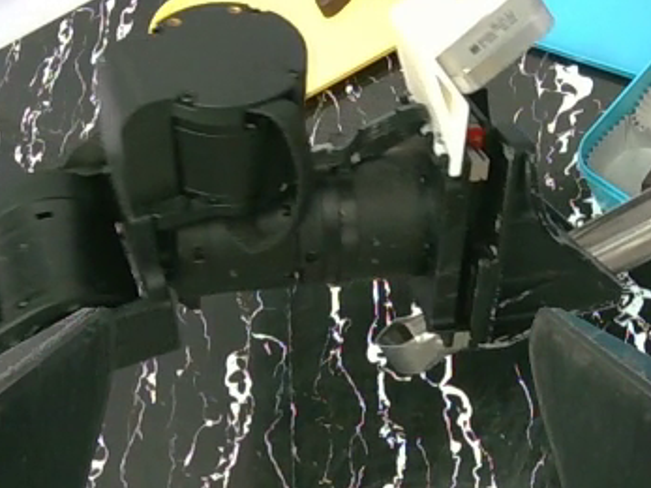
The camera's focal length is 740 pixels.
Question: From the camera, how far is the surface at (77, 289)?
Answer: 0.259m.

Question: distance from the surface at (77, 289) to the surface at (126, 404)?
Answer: 0.423m.

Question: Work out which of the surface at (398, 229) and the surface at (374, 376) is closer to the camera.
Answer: The surface at (398, 229).

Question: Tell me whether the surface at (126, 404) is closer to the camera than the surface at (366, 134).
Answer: No.

